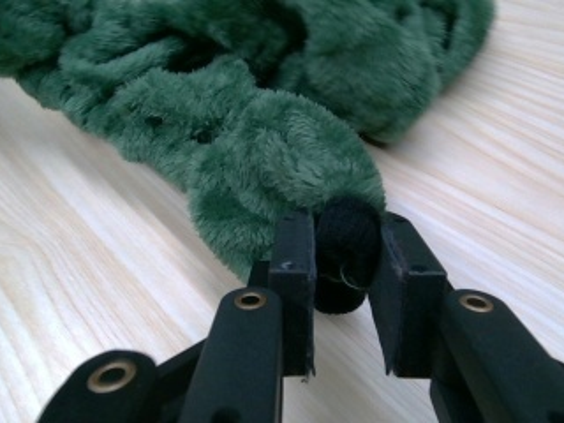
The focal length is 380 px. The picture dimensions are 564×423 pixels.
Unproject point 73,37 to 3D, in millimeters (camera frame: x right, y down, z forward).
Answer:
(-91, -76, 171)

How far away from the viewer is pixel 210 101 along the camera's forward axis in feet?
0.489

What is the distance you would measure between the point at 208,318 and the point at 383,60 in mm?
121

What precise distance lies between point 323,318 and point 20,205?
15.0 cm

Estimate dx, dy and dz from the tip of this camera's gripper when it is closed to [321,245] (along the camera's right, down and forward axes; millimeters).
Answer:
(-6, 1, -27)

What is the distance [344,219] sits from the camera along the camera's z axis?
85 mm

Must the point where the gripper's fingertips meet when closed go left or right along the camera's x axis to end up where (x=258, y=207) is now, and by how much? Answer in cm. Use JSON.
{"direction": "left", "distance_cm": 2.1}

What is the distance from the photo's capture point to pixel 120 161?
0.192 m

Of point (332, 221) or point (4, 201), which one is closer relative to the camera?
point (332, 221)

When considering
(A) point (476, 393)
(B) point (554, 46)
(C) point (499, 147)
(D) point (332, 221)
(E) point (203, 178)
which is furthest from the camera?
(B) point (554, 46)

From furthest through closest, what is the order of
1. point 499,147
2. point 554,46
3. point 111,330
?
point 554,46
point 499,147
point 111,330

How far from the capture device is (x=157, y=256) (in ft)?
0.525

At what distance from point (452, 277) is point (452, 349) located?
0.281 ft

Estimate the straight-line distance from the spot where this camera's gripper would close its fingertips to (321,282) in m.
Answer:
0.023

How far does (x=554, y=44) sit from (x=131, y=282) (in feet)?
0.814

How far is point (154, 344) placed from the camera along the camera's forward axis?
0.140m

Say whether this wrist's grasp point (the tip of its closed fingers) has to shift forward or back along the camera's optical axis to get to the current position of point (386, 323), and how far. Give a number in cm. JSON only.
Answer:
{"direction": "back", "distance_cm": 3.4}

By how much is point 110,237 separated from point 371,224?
0.125 m

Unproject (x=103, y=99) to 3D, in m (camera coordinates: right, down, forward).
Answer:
(-0.079, -0.050, 0.174)

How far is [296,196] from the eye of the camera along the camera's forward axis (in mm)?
94

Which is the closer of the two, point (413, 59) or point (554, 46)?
point (413, 59)

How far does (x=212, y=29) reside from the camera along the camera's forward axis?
162 millimetres

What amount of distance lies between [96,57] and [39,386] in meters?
0.132

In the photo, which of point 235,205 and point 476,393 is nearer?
point 476,393

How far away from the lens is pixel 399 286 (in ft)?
0.226

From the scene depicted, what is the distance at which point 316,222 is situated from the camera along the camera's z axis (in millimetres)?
91

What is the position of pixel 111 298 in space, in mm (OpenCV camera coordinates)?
(-66, 34, 152)
